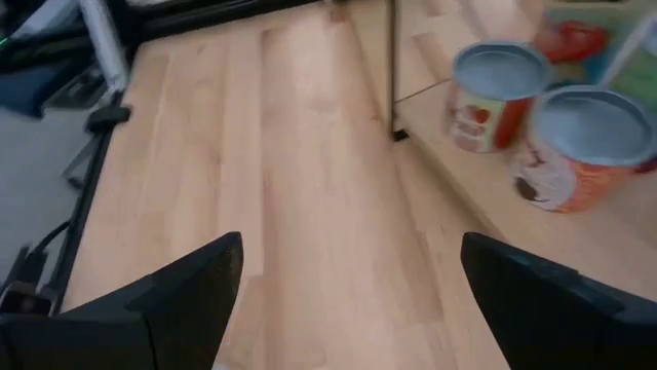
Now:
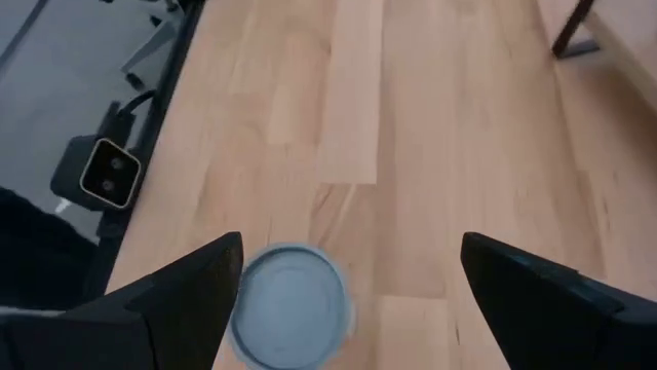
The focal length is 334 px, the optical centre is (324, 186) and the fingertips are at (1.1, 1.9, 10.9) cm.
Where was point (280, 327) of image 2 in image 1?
out of view
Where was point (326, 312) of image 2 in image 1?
out of view
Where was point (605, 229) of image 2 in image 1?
[441, 280]
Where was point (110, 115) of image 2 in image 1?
[19, 260]
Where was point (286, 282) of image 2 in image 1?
out of view
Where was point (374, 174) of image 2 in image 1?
[261, 264]
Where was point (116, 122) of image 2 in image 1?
[26, 266]
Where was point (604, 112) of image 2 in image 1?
[429, 181]
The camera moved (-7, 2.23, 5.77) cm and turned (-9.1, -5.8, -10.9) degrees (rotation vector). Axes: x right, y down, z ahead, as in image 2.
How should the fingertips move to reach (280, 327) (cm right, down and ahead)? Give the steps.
In image 1: out of view, so can't triangulate
Depth by eye ≈ 16.0 cm
Right of the camera = (x - centre x) × depth / focal length = (280 - 324) × 16.0 / 334 = -2.1 cm
Down from the camera = (y - centre y) × depth / focal length = (327 - 186) × 16.0 / 334 = 6.8 cm
Offset = (right, down, depth) - fingertips = (-2.1, 6.8, 16.0) - (1.1, 1.9, 10.9) = (-3.2, 4.9, 5.1) cm
If I closed now, would that point be between the fingertips? no
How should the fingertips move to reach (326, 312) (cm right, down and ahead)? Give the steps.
In image 1: out of view, so can't triangulate
Depth by eye ≈ 15.8 cm
Right of the camera = (x - centre x) × depth / focal length = (326 - 324) × 15.8 / 334 = 0.1 cm
Down from the camera = (y - centre y) × depth / focal length = (312 - 186) × 15.8 / 334 = 6.0 cm
Offset = (right, down, depth) - fingertips = (0.1, 6.0, 15.8) - (1.1, 1.9, 10.9) = (-1.0, 4.1, 4.9) cm
If I closed now, would that point be between the fingertips? no
